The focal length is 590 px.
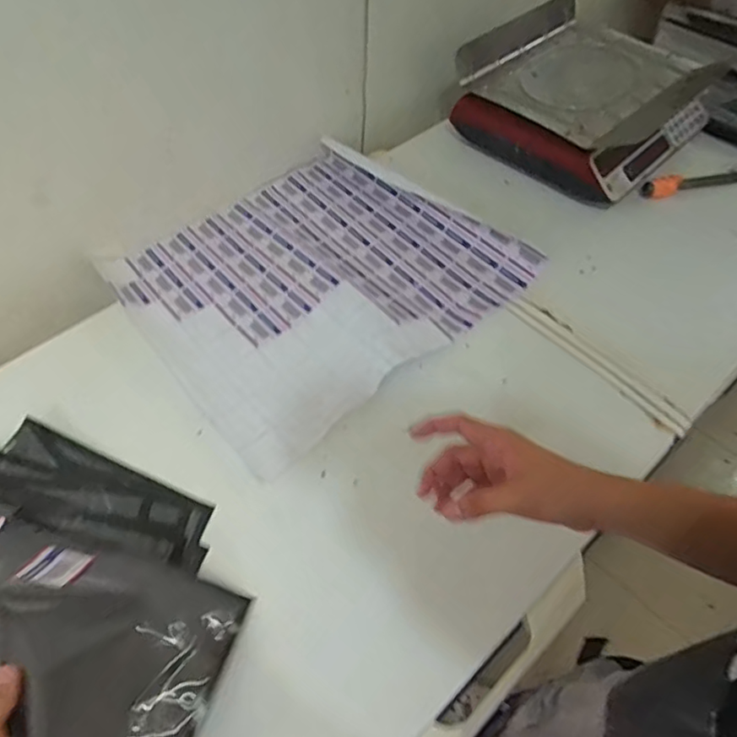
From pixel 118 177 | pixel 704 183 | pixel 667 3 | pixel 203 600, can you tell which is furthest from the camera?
pixel 667 3

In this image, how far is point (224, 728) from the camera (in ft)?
1.780

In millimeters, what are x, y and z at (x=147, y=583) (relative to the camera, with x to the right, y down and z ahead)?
(-209, 203, 559)

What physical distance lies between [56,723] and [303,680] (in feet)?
0.694

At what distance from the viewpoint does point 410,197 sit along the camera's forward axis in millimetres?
920

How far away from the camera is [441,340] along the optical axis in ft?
2.568

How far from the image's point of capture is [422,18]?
2.979ft

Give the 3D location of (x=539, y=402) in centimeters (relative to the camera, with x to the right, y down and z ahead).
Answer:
(21.5, 4.2, 75.0)

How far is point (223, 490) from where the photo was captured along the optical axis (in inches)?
25.99

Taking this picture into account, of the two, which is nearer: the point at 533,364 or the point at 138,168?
the point at 533,364

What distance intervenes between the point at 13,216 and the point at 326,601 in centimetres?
63.9

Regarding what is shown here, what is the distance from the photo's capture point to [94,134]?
79.6 cm

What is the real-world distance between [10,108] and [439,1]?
0.627m

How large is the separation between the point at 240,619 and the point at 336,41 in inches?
32.33

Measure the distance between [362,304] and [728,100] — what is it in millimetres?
760

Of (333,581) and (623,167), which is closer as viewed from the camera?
(333,581)

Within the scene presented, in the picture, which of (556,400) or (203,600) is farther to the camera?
(556,400)

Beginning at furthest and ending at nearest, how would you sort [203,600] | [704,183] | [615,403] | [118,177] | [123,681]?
[704,183]
[118,177]
[615,403]
[203,600]
[123,681]

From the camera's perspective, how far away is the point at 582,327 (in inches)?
31.37

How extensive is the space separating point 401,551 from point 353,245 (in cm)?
46.6

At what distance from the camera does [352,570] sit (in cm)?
62.8

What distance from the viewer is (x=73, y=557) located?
0.566 metres

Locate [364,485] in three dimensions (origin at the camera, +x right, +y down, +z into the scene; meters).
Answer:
(-0.005, 0.131, 0.670)
